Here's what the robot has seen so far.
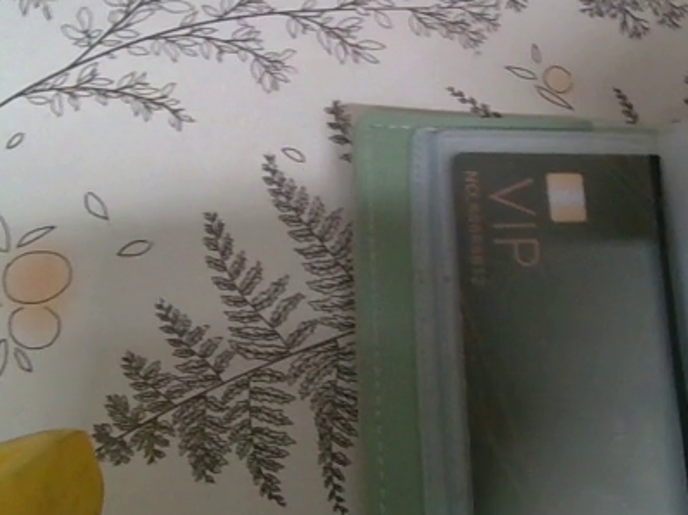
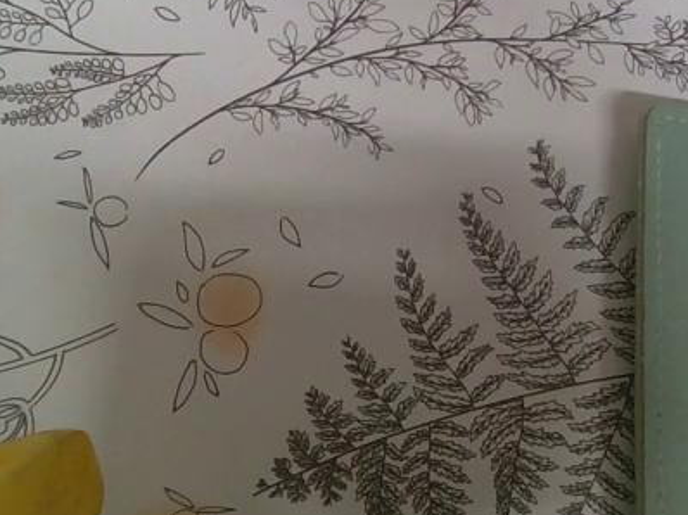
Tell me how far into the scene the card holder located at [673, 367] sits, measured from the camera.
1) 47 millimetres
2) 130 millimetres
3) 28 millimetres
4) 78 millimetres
2
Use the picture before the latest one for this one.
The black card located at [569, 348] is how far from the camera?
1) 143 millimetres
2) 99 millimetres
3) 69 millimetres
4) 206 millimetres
1
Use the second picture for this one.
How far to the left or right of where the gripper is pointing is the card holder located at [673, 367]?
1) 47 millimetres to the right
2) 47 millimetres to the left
1
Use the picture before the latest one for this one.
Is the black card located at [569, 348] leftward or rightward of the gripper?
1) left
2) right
2
